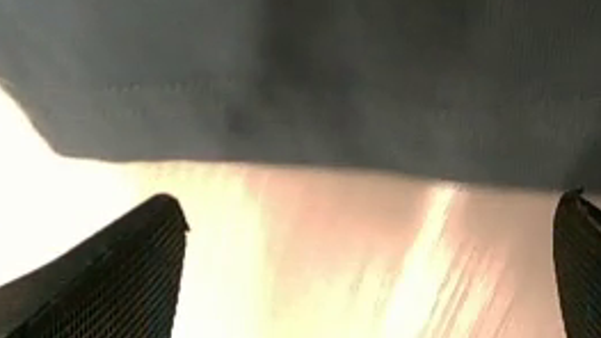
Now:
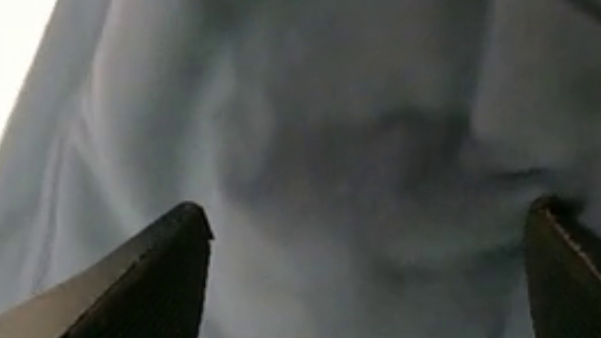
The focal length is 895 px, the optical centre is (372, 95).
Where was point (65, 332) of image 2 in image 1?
on the gripper
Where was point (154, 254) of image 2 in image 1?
on the gripper
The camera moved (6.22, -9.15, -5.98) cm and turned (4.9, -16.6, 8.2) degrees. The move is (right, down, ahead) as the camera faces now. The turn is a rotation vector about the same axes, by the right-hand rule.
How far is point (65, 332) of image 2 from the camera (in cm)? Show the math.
Match in image 1: it moves with the camera, so can't triangulate
Depth ~ 8.8 cm
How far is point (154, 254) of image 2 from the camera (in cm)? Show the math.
Match in image 1: it moves with the camera, so can't triangulate
Depth ~ 11.6 cm
